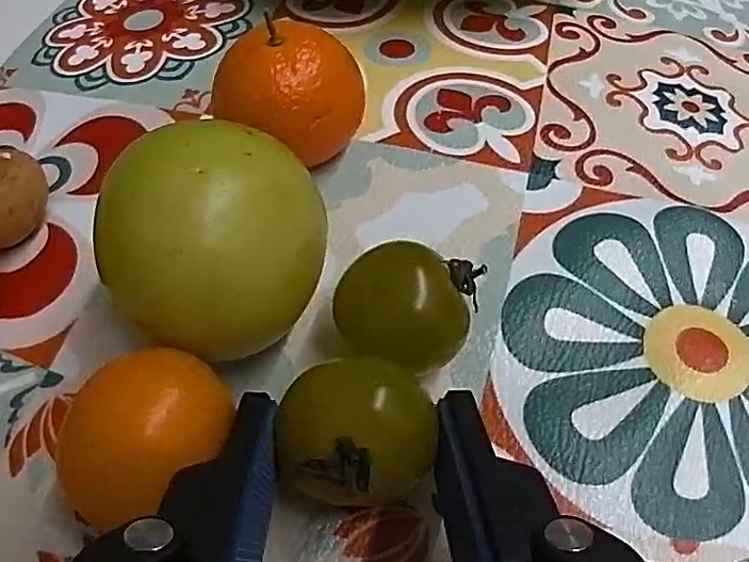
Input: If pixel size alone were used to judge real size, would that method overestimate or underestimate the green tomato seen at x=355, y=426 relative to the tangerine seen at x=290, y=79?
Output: Overestimate.
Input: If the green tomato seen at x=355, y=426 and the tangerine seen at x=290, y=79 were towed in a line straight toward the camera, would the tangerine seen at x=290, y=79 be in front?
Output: No.
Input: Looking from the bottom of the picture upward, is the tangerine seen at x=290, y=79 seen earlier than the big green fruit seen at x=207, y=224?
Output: No.
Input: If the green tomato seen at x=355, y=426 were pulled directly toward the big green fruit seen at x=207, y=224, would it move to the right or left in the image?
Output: Left.
